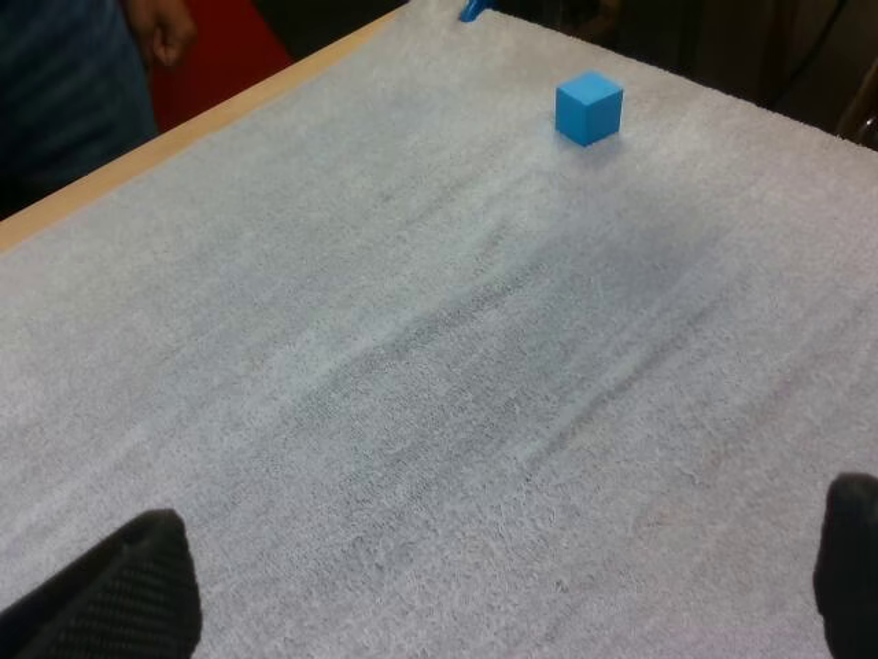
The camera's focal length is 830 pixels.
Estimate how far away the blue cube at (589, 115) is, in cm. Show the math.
True size ≈ 6.0 cm
Edges: (589, 72), (589, 143)
Apparent size = 143 − 72 = 71 px
Depth = focal length × true size / apparent size = 830 × 6.0 / 71 = 70.1 cm
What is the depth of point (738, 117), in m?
0.717
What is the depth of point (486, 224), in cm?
64.5
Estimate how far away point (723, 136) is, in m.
0.699
